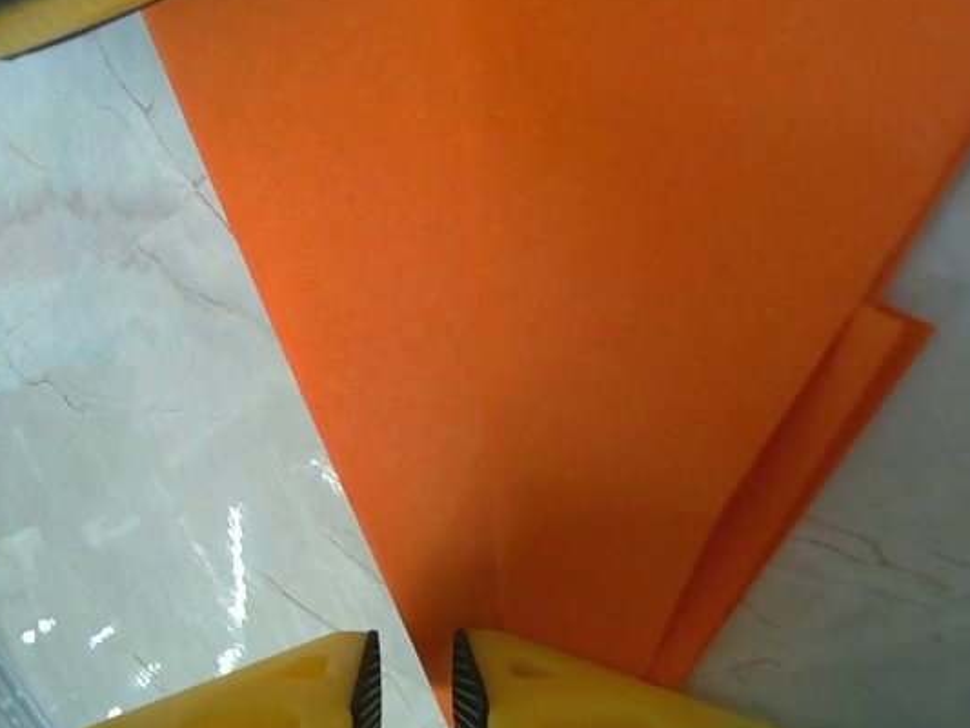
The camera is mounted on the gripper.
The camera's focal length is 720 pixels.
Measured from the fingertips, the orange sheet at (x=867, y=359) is 6.4 centimeters away.
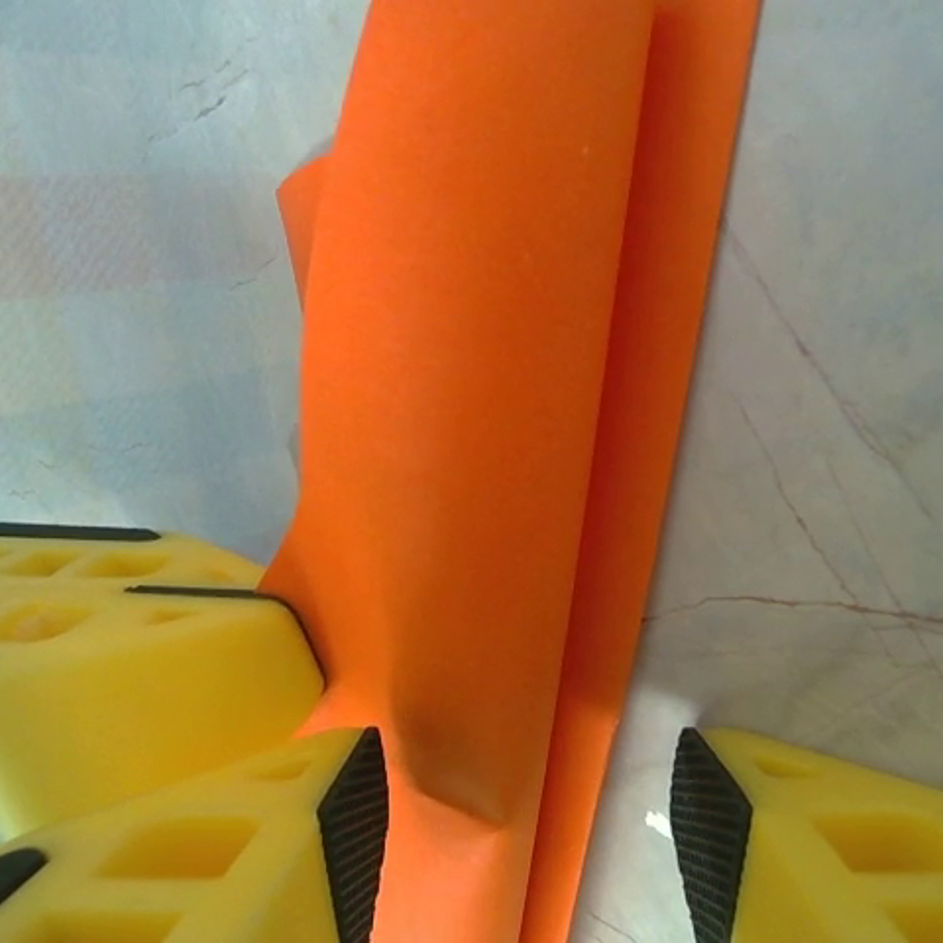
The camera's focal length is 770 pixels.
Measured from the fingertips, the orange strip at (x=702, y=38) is 7.9 centimeters away.
